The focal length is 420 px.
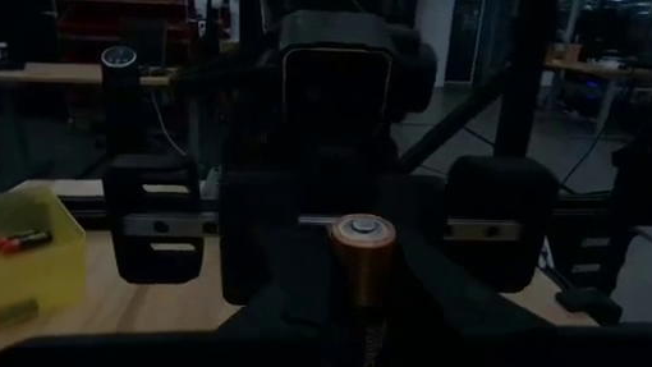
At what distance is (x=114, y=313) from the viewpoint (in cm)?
40.4

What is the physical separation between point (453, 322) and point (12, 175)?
347.9cm

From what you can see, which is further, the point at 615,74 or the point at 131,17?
the point at 615,74

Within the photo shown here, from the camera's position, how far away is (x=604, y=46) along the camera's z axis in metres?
4.310

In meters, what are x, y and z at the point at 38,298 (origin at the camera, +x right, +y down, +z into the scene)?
(-0.273, 0.109, 0.391)

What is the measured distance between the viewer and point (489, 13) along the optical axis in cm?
468.9

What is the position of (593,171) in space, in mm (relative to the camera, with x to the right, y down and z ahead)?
(2100, -91, 3230)

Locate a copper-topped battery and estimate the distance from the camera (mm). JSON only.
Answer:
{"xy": [362, 290], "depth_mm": 92}

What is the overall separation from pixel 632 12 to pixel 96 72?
5042 mm

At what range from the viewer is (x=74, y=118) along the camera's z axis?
3712mm

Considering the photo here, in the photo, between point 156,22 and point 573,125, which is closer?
point 156,22

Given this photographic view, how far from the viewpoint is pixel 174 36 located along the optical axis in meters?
3.421

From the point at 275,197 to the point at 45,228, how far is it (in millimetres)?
503

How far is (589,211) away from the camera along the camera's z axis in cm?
62.2

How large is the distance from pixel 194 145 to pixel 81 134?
4.669 ft

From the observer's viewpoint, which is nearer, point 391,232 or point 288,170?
point 391,232

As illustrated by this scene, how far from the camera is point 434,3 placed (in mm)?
4623

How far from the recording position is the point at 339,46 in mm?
157
